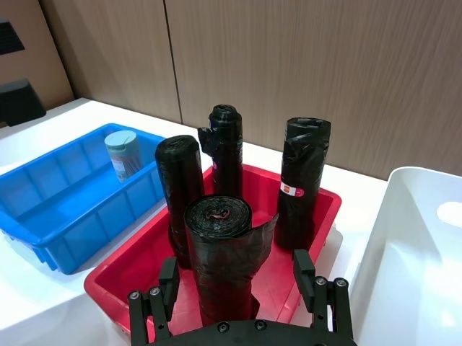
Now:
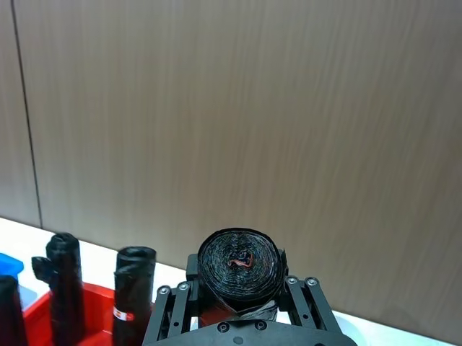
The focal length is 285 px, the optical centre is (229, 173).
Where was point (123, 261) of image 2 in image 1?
[298, 129]
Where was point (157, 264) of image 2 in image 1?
hidden
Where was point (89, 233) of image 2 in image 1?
hidden
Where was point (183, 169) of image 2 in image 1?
[342, 39]
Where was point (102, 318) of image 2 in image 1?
[258, 198]
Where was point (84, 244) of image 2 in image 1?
hidden
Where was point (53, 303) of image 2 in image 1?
[216, 177]
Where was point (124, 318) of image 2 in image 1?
[293, 193]
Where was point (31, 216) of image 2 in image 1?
[172, 113]
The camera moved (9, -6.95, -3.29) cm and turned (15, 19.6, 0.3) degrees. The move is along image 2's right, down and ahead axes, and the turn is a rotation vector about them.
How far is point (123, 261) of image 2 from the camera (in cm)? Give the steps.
Match in image 1: (298, 129)
Lens distortion: small
With the camera's turn undone = (298, 129) rotated by (-15, -19.6, -0.3) degrees = (198, 205)
Parallax in x = 198 - 123 = 75 px
Pixels from centre = 198 - 229 = -31 px
Depth = (focal length * move right - pixels from centre * move ahead) / parallax = (285 * 9 - (-31) * (-3.29)) / 75 = (2565 - 101.99) / 75 = 2463.01 / 75 = 32.8 cm
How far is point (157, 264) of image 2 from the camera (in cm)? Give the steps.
Match in image 1: hidden, so can't triangulate
Estimated depth ~ 57.5 cm
